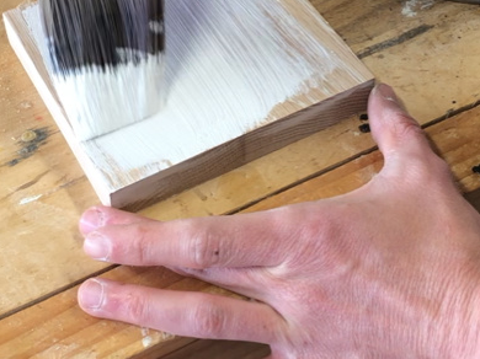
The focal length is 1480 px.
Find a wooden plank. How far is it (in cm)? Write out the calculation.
Pixel: (214, 76)
Edges: (69, 143), (328, 25)
Size in pixels = sqrt((328 - 69)^2 + (143 - 25)^2) = 285 px
True size ≈ 14.4 cm
Distance from the camera = focal length * true size / size in pixels = 1480 * 14.4 / 285 = 74.8 cm
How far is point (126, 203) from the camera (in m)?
0.716
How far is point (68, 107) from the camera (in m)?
0.722
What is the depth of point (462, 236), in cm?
69.7
